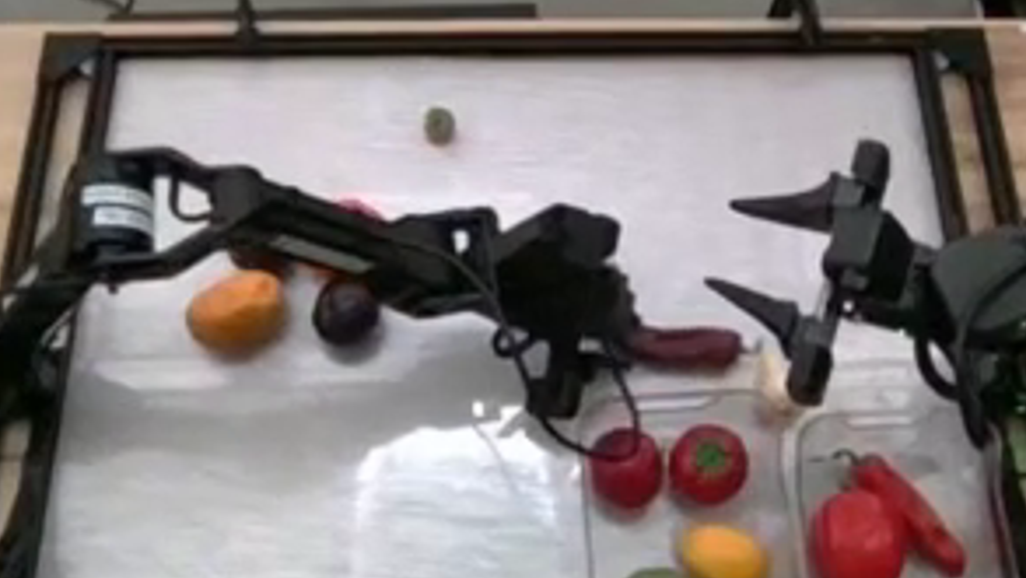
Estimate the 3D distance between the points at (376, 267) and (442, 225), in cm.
7.9
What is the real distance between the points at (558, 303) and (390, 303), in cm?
15.6
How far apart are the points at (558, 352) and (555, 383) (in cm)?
3.3
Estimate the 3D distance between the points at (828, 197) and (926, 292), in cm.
8.9
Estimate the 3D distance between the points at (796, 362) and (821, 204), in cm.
11.4
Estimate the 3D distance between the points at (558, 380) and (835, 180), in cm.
31.8
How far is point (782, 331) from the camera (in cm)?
73.3
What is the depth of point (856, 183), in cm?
75.0
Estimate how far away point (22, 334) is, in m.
0.871
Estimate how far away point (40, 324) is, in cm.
85.7
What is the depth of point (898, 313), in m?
0.714
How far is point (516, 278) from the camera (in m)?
0.895
